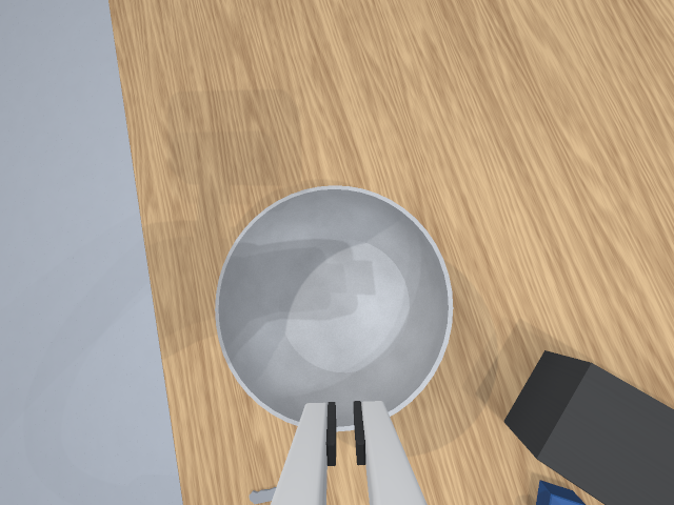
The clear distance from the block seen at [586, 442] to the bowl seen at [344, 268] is 5.5 cm.
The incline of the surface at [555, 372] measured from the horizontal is 90 degrees.
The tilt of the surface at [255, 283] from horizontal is 61 degrees.
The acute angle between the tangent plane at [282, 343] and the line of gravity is 46 degrees.
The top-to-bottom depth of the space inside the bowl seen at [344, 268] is 4.8 cm.
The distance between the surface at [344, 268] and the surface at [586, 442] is 15.6 cm.
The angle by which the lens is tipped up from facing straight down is 15 degrees.
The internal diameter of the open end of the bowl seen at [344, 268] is 13.0 cm.
